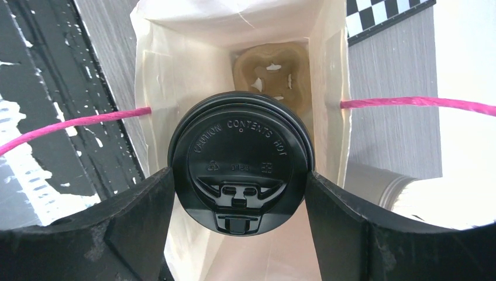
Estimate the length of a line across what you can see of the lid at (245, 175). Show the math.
Real size ~ 8.4 cm
Edge pixels: (224, 94), (260, 233)
Size in pixels = sqrt((260 - 224)**2 + (233 - 94)**2) = 144 px
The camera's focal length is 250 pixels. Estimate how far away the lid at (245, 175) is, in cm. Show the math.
Distance = focal length * real size / size in pixels = 250 * 8.4 / 144 = 14.6 cm
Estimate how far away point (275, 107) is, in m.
0.133
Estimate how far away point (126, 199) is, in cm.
9.4
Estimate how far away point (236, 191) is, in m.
0.142
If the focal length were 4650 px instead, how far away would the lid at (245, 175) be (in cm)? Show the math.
Distance = focal length * real size / size in pixels = 4650 * 8.4 / 144 = 271.2 cm
